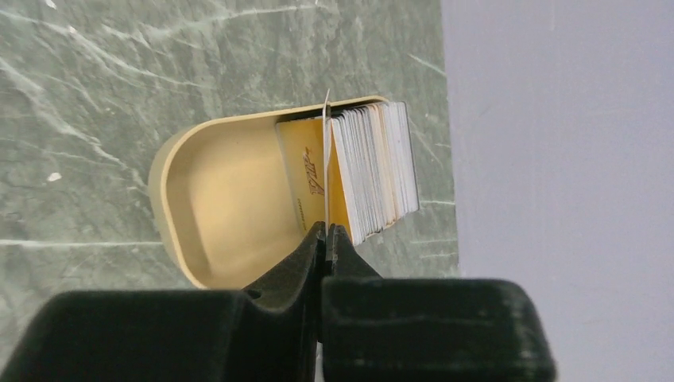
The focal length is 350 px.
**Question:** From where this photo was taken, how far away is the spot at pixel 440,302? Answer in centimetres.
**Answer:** 3.3

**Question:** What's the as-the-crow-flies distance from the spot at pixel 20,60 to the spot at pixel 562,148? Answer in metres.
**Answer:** 0.391

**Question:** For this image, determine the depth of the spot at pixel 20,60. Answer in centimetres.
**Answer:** 16.1

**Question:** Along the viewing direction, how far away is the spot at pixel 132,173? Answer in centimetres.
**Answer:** 19.4

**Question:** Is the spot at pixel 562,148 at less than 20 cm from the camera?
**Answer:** no

